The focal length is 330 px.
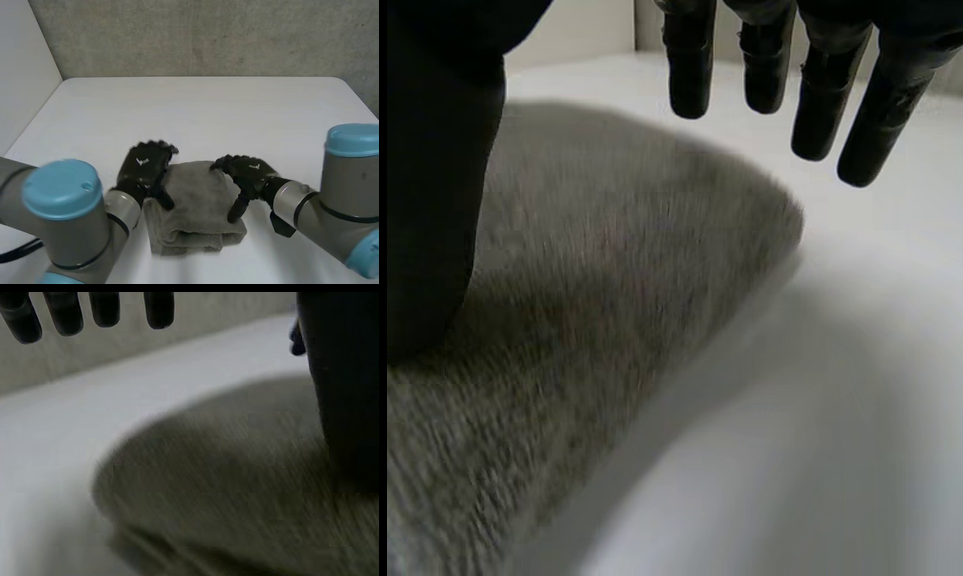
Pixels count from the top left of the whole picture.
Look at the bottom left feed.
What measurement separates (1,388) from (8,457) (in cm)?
29.2

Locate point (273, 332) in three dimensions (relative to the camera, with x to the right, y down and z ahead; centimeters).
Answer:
(19.5, -23.8, 78.6)

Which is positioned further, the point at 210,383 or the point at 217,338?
the point at 217,338

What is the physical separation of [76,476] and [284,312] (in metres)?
0.843

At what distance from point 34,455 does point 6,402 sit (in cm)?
26.4

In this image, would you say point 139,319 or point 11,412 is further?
point 139,319

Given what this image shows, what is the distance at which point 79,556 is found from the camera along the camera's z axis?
0.263 metres

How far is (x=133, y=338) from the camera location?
752 mm

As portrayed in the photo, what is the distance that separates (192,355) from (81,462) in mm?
406

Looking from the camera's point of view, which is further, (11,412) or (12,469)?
(11,412)

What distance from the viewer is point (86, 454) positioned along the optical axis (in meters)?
0.387

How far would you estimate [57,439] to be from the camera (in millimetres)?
428

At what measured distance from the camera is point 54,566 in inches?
10.15

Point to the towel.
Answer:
[234, 508]

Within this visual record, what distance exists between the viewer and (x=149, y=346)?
30.56 inches

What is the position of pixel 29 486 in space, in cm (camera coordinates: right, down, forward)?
(-17.4, 5.7, 34.9)

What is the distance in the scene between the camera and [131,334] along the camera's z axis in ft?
2.448

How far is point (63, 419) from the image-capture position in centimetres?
48.0
